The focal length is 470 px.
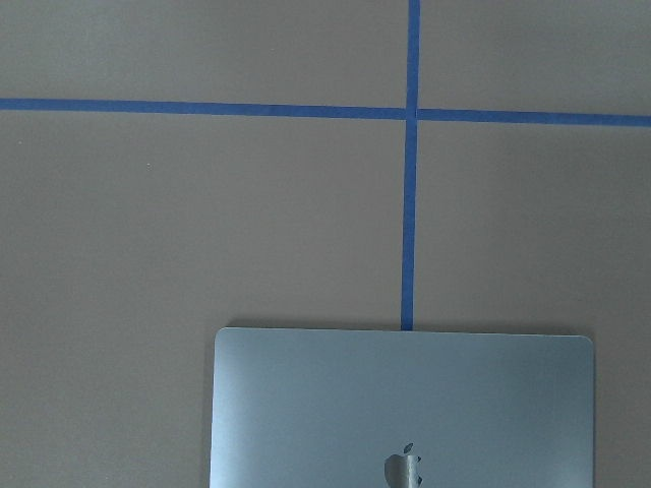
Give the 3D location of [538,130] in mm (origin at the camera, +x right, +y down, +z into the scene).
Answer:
(180, -97, 398)

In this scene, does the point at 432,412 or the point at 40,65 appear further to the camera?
the point at 40,65

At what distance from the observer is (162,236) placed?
0.40 m

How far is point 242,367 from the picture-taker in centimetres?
38.6

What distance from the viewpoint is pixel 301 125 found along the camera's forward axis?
401mm

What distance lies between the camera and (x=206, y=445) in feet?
1.28

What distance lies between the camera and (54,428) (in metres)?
0.39

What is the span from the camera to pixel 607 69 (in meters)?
0.40

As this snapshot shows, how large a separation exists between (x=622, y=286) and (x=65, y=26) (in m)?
0.52

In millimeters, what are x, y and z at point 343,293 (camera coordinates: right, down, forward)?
(15, 40, 395)

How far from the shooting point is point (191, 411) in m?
0.39

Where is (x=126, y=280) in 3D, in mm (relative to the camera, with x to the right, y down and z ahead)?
(-167, 29, 398)

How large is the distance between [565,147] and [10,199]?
1.551 feet

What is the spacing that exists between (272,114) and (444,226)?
17.4 centimetres

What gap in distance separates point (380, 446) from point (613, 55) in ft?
1.25

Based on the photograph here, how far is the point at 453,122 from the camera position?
0.40 meters

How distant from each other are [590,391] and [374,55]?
330 millimetres

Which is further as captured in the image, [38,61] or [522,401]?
[38,61]

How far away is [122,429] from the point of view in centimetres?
39.2

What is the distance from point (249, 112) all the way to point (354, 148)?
0.310ft
